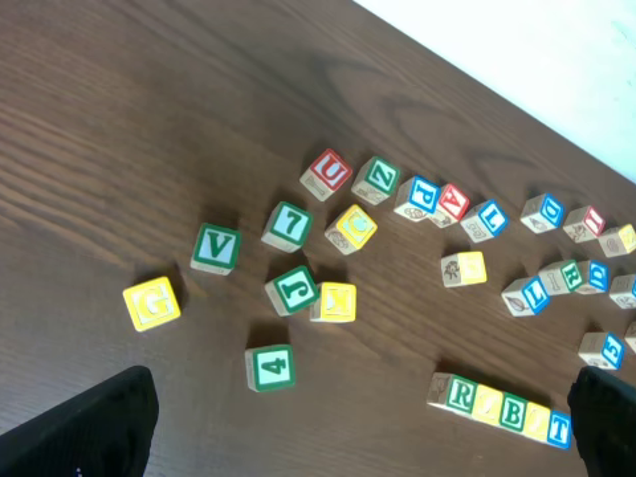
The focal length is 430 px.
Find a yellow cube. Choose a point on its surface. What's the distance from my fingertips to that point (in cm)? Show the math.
Where the fingertips would meet: at (355, 391), depth ≈ 9.5 cm
Yellow cube: at (149, 297), depth ≈ 29.7 cm
Ahead = object depth − fingertip depth = 29.7 − 9.5 = 20.2 cm
Right of the fingertips ≈ -14.5 cm
Down from the fingertips ≈ 0.7 cm
Total distance = √(ahead² + right² + down²) = √(20.2² + (-14.5)² + 0.7²) = 24.9 cm
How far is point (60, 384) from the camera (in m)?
0.291
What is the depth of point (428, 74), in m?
0.488
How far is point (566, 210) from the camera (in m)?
0.534
